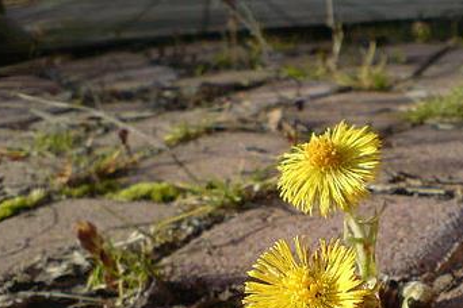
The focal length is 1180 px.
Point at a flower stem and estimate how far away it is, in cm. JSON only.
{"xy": [363, 246], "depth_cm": 34.6}
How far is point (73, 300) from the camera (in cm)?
41.6
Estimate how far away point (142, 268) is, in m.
0.405
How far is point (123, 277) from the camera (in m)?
0.413
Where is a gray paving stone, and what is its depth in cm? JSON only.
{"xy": [398, 239], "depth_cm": 42.0}
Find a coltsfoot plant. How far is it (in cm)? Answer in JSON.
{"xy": [341, 289], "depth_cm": 31.3}
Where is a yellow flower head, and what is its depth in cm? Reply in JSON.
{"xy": [302, 293], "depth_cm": 31.2}
